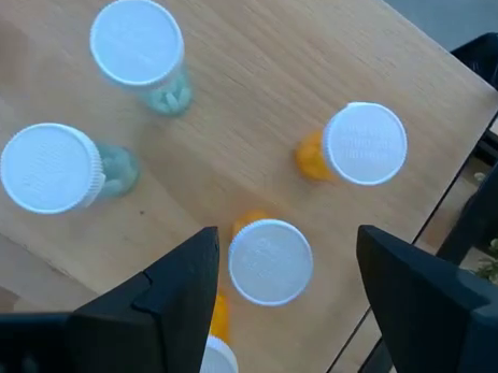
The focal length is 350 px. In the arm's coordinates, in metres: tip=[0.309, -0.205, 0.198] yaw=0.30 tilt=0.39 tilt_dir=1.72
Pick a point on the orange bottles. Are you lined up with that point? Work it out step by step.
Orange bottles: at (271, 262)
Spot straight below the gripper: (294, 239)
Error right in the picture ≈ -0.006 m
Error up in the picture ≈ -0.007 m
Picture right, in the arm's axes = (cos(yaw), sin(yaw)) = (cos(0.30), sin(0.30)) = (0.955, 0.296)
Picture up, in the arm's axes = (-sin(yaw), cos(yaw)) = (-0.296, 0.955)
Move = error right · picture right + error up · picture up = -0.006 · (0.955, 0.296) + (-0.007) · (-0.296, 0.955) = (-0.004, -0.008) m
Goal = tip + move = (0.309, -0.205) + (-0.004, -0.008) = (0.305, -0.213) m
Length of the move = √((-0.004)² + (-0.008)²) = 0.009 m
Lined up (within 0.02 m)? 0.009 < 0.02, so yes
